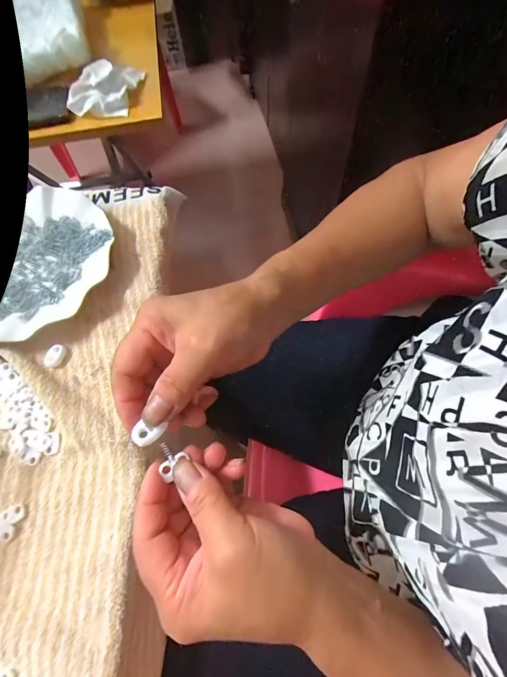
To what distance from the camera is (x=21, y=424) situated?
27.4 centimetres

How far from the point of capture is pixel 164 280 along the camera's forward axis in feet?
1.11

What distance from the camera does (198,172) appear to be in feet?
4.46

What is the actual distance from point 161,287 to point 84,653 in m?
0.29

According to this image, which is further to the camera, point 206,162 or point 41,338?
point 206,162

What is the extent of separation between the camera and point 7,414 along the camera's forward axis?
0.907ft

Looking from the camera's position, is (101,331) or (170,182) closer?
(101,331)

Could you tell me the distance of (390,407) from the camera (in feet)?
0.77

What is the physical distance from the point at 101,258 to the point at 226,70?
1.57 metres

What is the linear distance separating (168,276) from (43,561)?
26.4 cm

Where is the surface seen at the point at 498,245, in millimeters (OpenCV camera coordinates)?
(168, -63, 217)

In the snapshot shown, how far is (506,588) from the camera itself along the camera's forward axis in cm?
13.2

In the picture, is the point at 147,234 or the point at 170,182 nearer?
the point at 147,234

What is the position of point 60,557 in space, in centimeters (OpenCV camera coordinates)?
(-14.5, 16.5, 23.8)

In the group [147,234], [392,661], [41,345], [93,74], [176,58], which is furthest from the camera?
[176,58]

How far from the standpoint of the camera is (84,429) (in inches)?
10.23

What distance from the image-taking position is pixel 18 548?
24.1 centimetres

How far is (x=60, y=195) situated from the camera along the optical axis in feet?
1.19

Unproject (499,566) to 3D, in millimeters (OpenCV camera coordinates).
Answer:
(107, 100, 138)

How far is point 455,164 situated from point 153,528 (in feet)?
1.05

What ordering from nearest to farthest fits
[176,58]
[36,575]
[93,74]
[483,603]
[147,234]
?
[483,603] < [36,575] < [147,234] < [93,74] < [176,58]

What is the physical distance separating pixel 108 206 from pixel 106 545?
34.9 cm

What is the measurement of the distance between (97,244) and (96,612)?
12.29 inches
